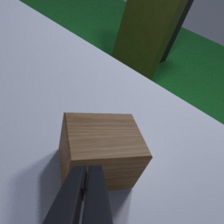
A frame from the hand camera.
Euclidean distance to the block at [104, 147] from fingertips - 4.1 centimeters
